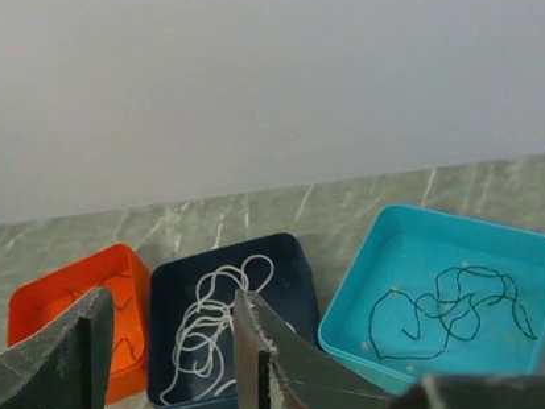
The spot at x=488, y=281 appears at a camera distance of 61 cm.
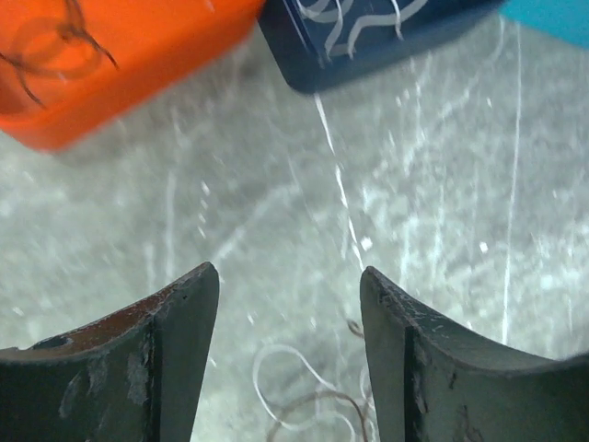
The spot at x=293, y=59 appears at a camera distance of 28 cm.
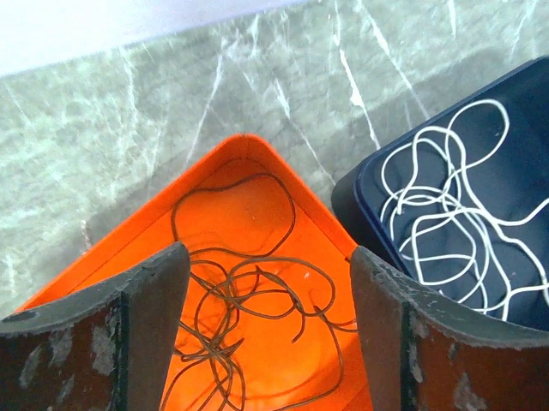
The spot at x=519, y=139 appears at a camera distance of 30 cm.
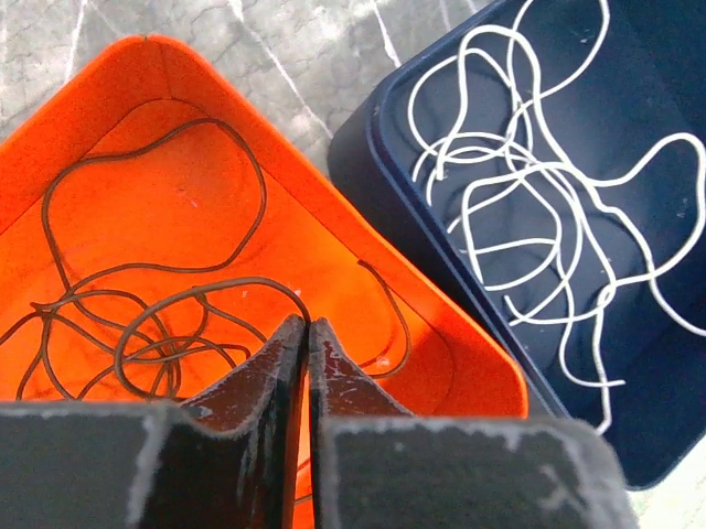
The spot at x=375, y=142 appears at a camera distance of 16 cm.
